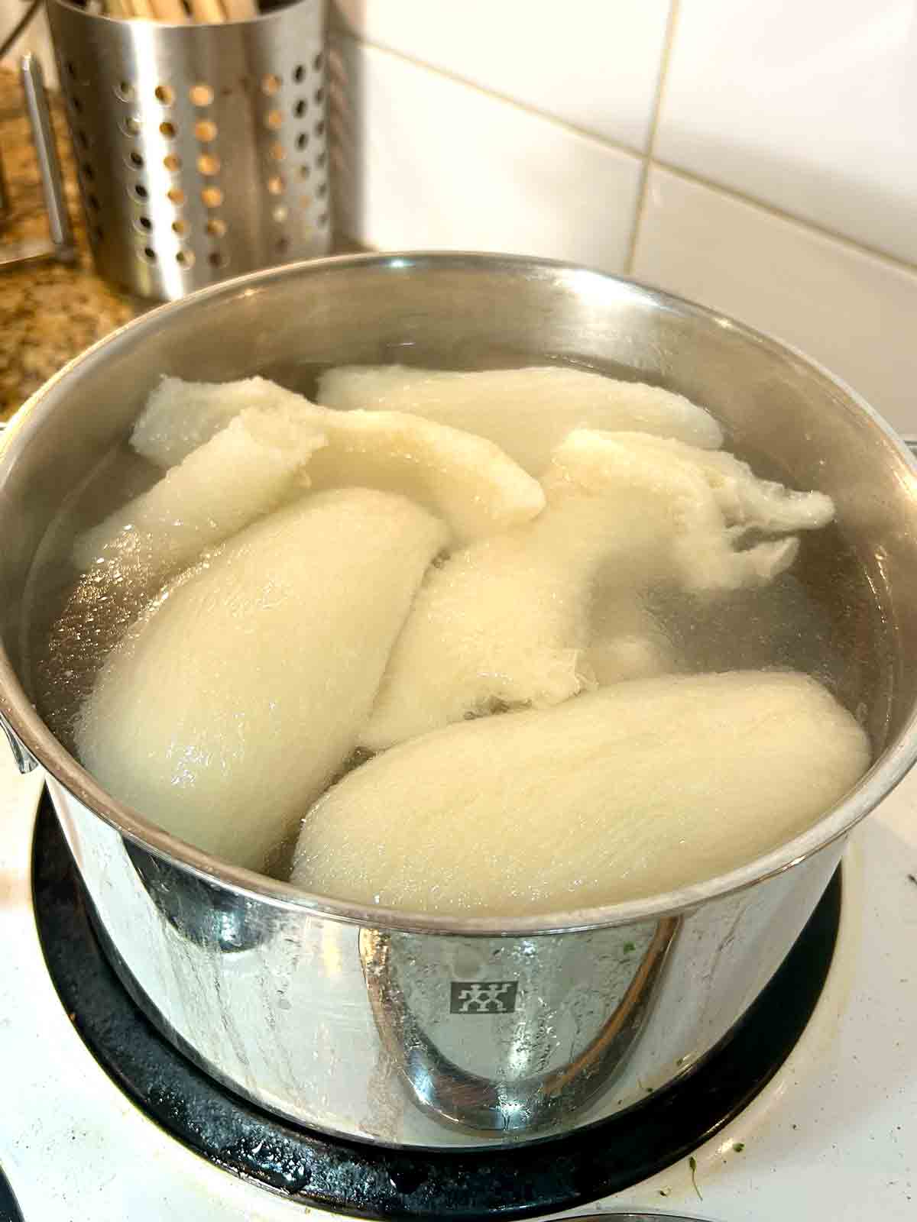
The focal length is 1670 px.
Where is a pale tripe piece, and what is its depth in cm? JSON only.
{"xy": [586, 798], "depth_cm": 42.9}
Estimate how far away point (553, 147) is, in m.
0.590
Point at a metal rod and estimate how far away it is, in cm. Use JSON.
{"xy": [46, 158], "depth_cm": 64.5}
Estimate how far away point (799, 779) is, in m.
0.434
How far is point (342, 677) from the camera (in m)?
0.457
